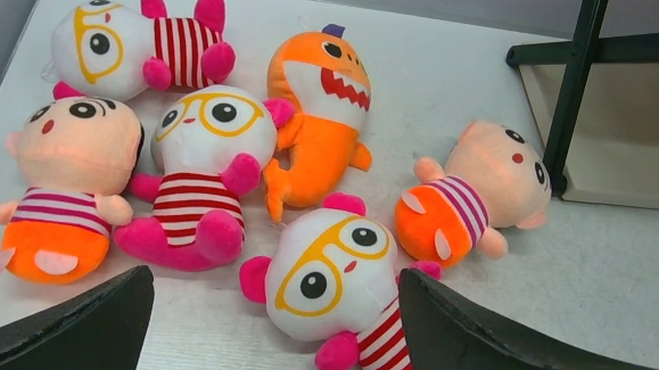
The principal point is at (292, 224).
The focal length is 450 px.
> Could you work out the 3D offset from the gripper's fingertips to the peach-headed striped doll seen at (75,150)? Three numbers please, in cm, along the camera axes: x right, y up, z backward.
[-17.1, 7.7, -21.1]
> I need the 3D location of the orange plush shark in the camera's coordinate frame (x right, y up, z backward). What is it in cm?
[2.3, 15.0, -44.1]
